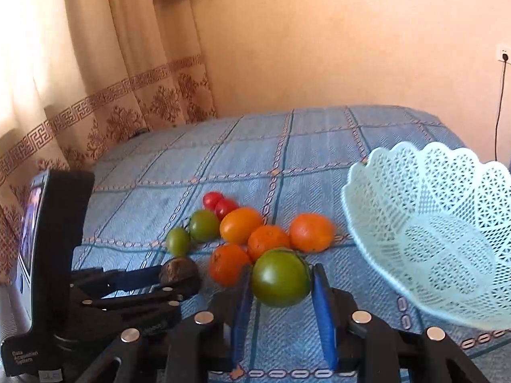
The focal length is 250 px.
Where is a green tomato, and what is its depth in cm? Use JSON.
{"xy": [282, 283], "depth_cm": 11.0}
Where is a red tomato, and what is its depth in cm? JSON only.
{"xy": [210, 199], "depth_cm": 28.8}
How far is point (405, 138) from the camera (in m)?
0.352
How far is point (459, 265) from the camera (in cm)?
17.1
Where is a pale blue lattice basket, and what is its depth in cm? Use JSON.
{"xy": [458, 234], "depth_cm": 19.7}
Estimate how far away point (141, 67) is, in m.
0.644
